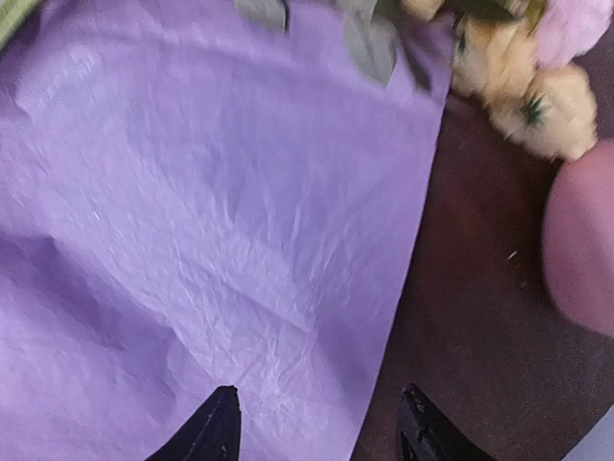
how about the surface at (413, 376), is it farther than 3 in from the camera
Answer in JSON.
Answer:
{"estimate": true}
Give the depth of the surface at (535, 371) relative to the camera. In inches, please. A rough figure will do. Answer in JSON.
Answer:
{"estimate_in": 7}
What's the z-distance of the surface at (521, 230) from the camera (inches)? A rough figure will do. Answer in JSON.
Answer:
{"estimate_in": 7}
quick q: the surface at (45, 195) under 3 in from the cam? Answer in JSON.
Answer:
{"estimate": false}
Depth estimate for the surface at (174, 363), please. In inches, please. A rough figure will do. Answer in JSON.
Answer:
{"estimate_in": 6}
